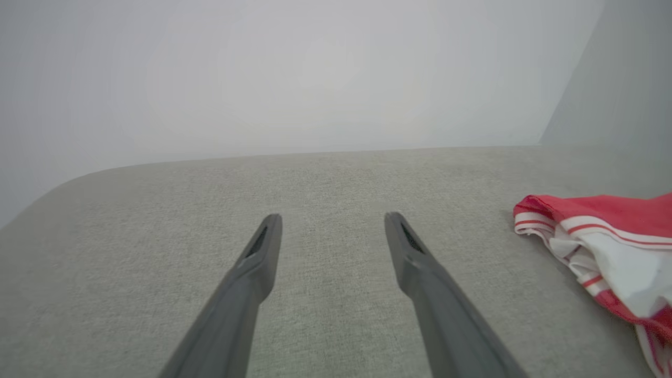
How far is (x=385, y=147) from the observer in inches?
24.09

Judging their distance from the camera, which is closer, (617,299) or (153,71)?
(617,299)

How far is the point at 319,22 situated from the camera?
1.462 ft

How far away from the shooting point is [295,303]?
18.6 centimetres

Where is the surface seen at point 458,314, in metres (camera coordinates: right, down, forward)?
(0.030, 0.033, 0.062)

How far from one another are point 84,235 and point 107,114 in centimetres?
32.4

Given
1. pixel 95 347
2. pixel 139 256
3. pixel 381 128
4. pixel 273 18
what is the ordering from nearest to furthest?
1. pixel 95 347
2. pixel 139 256
3. pixel 273 18
4. pixel 381 128

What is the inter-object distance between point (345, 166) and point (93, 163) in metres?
0.513

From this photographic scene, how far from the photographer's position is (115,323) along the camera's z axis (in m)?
0.173

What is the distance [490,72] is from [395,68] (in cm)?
22.5

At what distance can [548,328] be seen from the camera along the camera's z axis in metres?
0.173

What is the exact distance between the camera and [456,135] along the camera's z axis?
635mm

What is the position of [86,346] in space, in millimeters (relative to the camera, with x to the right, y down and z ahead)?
(-163, 110, 160)

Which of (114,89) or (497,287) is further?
(114,89)

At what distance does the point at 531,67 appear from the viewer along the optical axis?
0.576 m

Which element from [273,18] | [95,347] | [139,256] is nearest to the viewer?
[95,347]

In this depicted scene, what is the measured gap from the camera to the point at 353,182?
12.58 inches

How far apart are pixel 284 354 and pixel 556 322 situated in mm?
189

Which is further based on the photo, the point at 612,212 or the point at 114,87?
the point at 114,87

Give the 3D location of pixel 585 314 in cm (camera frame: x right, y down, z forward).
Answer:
(18.5, 10.0, 18.1)

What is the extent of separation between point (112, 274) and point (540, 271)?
354 mm

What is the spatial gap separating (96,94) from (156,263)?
0.414 m

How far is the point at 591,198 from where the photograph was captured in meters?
0.250
